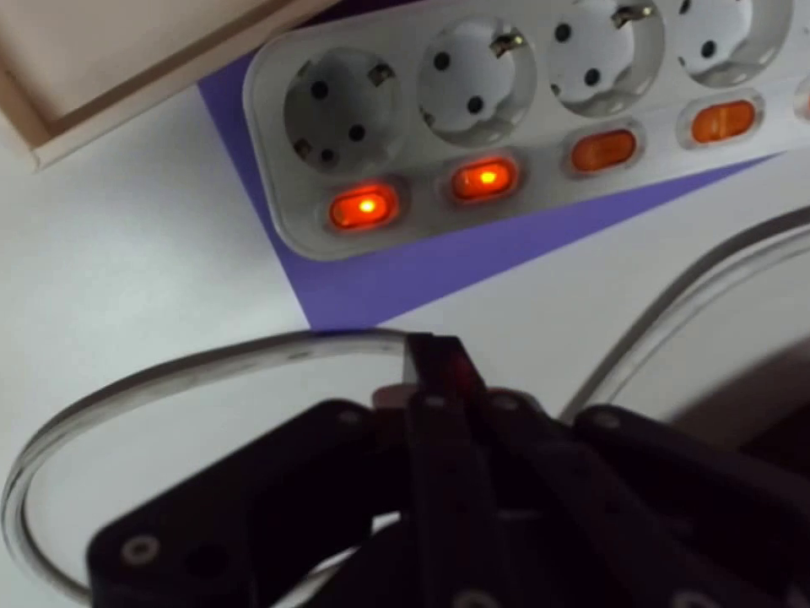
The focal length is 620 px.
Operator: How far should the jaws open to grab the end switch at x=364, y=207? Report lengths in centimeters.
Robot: 1.4 cm.
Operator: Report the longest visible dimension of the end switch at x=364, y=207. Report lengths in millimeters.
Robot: 24 mm.
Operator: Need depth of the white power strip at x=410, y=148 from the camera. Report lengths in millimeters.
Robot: 200 mm.
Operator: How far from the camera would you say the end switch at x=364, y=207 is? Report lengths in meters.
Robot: 0.205 m.
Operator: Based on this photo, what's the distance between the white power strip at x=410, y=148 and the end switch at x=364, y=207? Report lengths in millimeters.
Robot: 24 mm.
